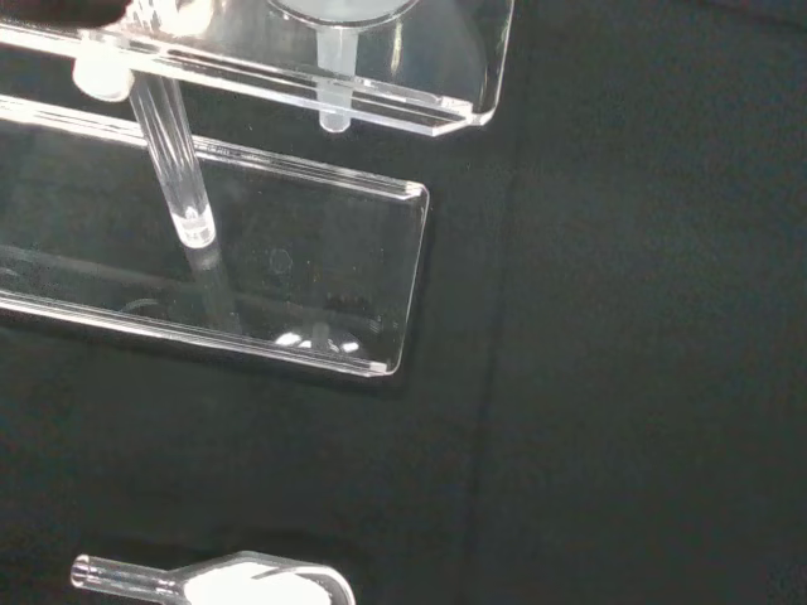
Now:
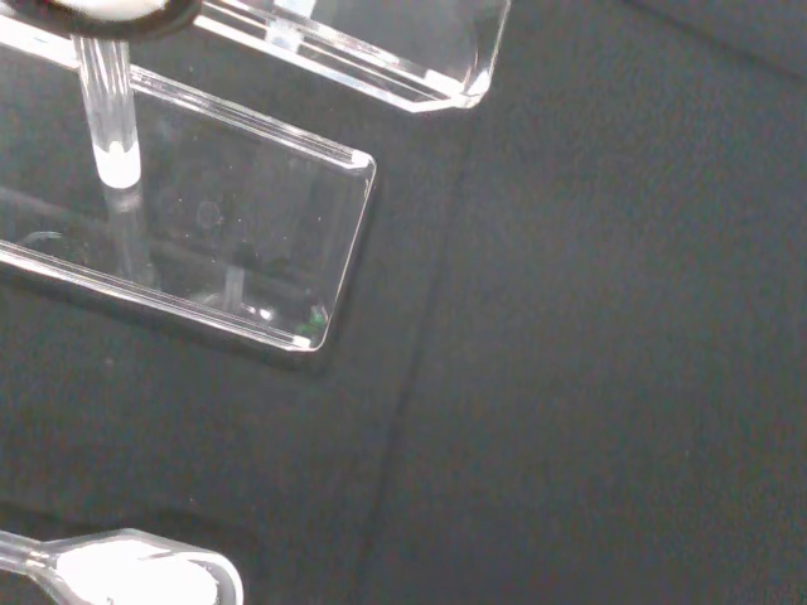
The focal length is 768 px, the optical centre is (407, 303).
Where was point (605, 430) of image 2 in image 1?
[692, 414]
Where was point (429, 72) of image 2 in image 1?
[443, 98]
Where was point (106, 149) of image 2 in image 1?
[182, 215]
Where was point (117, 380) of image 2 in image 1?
[218, 420]
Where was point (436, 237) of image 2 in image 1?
[496, 248]
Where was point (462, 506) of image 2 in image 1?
[556, 504]
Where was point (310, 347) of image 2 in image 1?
[387, 370]
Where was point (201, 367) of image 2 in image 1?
[291, 399]
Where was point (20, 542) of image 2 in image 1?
[150, 573]
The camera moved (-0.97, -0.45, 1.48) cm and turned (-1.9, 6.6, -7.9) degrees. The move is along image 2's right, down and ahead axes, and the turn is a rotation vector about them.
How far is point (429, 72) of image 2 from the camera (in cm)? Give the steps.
Match in image 1: (443, 98)
Lens distortion: small
Without the rotation = (443, 98) rotated by (1.9, -6.6, 7.9) degrees = (385, 72)
Shift in x = 385 - 429 = -44 px
Pixels from centre = 385 - 407 = -22 px
Depth = (focal length * move right - pixels from centre * move ahead) / shift = (768 * (-0.97) - (-22) * 1.48) / (-44) = (-744.96 - (-32.56)) / (-44) = -712.4 / (-44) = 16.2 cm
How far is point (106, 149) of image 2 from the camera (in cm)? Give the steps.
Match in image 1: (182, 215)
Lens distortion: small
Without the rotation = (182, 215) rotated by (1.9, -6.6, 7.9) degrees = (98, 147)
Shift in x = 98 - 106 = -8 px, too small to triangulate
Estimated depth ≈ 28.3 cm
